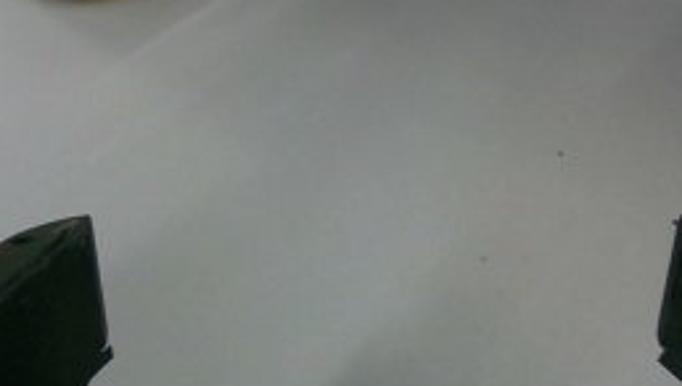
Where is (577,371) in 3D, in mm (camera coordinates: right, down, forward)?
(66, 50, 161)

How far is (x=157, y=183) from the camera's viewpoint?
0.200 metres

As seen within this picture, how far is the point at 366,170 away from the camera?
0.202 metres

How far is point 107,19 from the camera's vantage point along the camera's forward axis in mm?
253

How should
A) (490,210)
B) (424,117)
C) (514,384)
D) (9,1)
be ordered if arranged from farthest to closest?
(9,1) > (424,117) > (490,210) > (514,384)

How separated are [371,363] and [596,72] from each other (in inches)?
5.88

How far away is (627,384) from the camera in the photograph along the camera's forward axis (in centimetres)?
15.8

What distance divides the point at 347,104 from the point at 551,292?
100 mm

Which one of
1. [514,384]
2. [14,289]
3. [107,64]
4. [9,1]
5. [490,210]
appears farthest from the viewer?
[9,1]

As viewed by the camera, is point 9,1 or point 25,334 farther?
point 9,1

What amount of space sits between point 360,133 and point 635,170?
0.097 m

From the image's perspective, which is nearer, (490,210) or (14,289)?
(14,289)

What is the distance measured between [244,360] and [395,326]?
45mm

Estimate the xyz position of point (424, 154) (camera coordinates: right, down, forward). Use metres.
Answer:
(0.030, -0.014, 0.206)

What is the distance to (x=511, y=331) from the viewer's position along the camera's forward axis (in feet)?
0.550

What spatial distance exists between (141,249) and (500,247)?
0.116 meters

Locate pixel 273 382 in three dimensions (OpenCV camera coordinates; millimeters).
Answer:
(-19, 53, 160)

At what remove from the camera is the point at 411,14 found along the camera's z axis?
0.252 m

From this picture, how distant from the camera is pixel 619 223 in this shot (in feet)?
0.618

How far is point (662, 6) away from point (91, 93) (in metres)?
0.245

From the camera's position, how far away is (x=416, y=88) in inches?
8.88

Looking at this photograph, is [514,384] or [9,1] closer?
[514,384]

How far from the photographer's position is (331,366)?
16.2 cm
